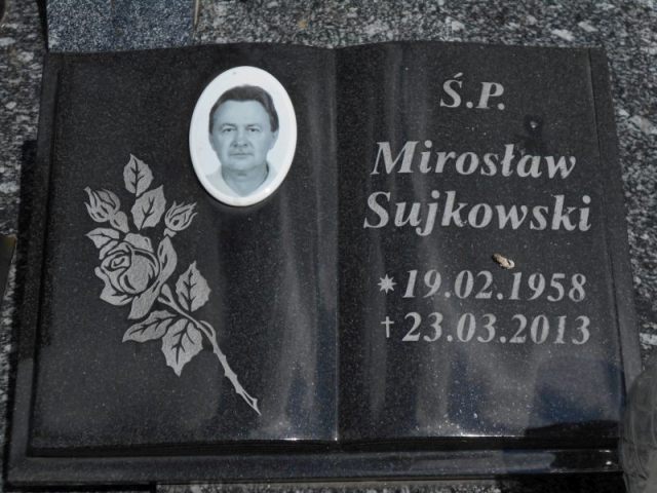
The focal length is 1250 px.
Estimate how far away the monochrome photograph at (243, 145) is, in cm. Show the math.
Edge pixels: (243, 66), (243, 206)
Real size ≈ 13.1 cm
Size in pixels = 206 - 66 = 140 px
Distance from the camera = focal length · real size / size in pixels = 1250 · 13.1 / 140 = 117.0 cm
